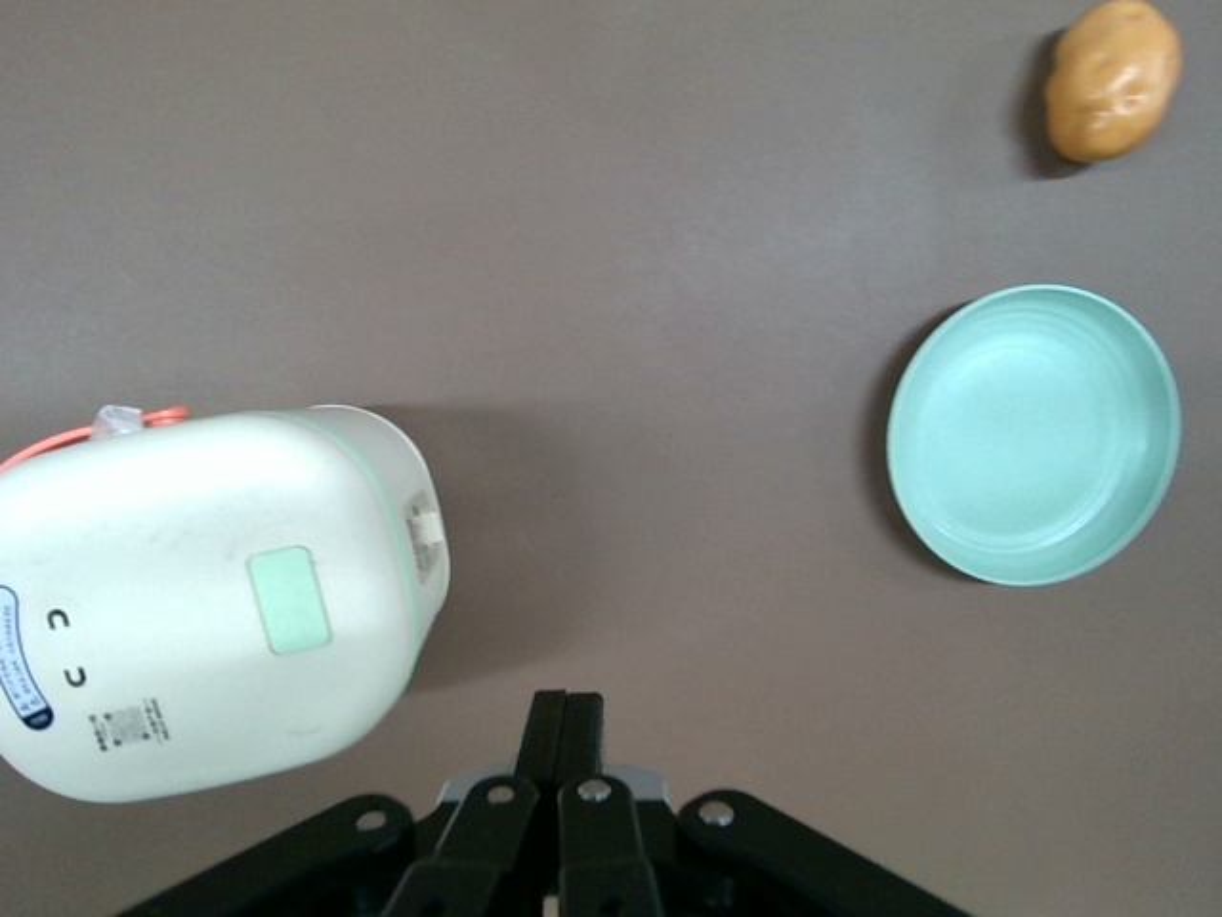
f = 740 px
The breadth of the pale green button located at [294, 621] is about 2.5 cm.
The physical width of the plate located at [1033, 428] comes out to 19.8 cm.
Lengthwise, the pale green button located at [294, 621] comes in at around 4.5 cm.
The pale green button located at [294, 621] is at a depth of 30.8 cm.
